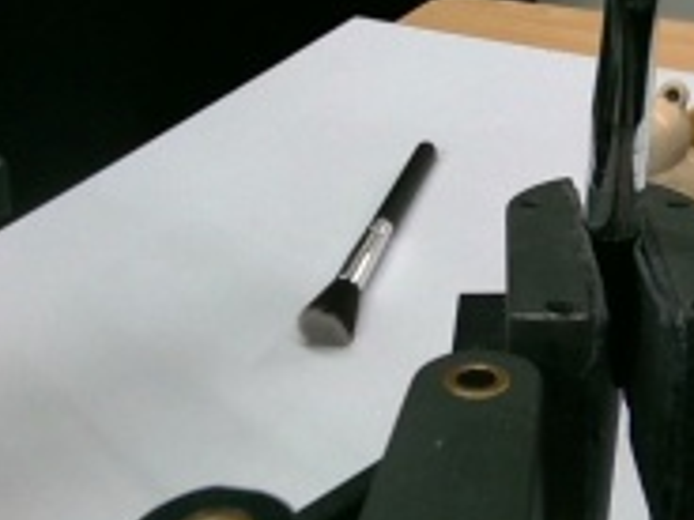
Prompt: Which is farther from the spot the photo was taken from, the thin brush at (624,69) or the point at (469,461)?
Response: The thin brush at (624,69).

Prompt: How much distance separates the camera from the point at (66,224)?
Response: Roughly 54.5 cm.

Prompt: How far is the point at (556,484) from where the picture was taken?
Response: Roughly 8.0 cm.

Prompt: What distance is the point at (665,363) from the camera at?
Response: Roughly 7.6 cm.

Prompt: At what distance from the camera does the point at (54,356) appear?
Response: Roughly 43.7 cm.

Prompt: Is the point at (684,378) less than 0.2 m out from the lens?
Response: Yes.

